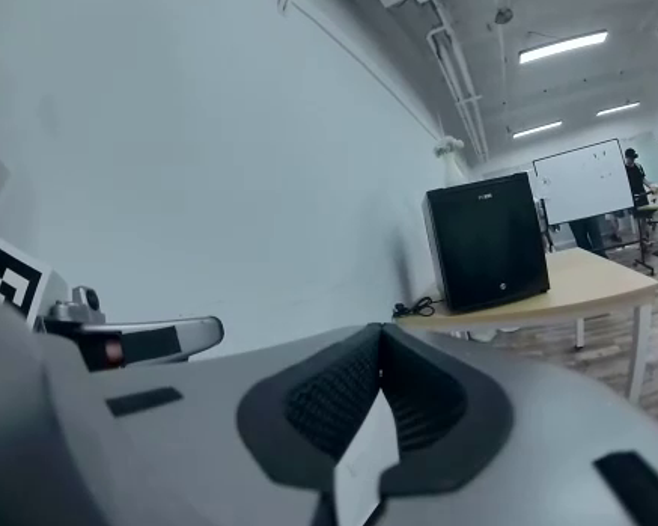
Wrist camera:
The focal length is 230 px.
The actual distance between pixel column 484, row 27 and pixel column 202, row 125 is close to 3.71 metres.
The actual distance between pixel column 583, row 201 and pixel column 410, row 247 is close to 2.83 metres.
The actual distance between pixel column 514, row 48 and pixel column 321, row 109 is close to 3.87 metres.
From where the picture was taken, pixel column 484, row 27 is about 1.52 metres away.
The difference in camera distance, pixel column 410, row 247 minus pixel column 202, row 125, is 0.75 metres.
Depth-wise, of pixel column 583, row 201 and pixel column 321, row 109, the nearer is pixel column 321, row 109.
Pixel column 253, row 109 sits 0.55 metres from the camera.
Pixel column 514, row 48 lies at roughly 1.71 metres from the camera.
